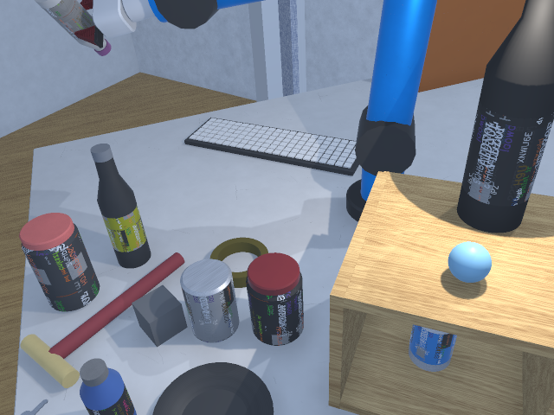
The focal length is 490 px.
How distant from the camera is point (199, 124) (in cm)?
130.8

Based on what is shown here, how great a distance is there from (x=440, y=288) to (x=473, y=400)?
0.685 feet

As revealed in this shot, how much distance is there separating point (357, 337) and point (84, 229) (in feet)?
1.940

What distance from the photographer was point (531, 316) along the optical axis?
0.482 metres

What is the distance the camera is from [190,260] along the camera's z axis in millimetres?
887

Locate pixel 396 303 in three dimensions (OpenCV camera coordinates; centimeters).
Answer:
(12.2, 9.8, 50.5)

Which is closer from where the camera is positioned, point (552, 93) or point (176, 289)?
point (552, 93)

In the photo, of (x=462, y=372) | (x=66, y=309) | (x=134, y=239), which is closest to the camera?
(x=462, y=372)

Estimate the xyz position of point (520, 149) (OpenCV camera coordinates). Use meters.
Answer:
(0.254, -0.061, 0.512)

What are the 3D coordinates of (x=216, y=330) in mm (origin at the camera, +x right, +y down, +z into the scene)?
(-88, 180, 718)

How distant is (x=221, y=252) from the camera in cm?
87.0

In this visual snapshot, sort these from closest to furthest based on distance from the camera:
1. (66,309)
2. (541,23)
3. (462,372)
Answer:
(541,23), (462,372), (66,309)

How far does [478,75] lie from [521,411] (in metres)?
1.076

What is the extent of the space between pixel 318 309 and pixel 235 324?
0.134m

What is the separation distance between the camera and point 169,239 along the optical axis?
0.939 meters

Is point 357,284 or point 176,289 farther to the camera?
point 176,289

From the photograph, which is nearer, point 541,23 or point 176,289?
point 541,23

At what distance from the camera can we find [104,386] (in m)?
0.580

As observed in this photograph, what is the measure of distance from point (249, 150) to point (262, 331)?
1.796ft

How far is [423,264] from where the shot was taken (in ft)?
1.794

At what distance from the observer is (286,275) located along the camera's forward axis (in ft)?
2.206

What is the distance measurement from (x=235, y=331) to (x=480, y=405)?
13.80 inches

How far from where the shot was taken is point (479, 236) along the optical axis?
0.579 meters
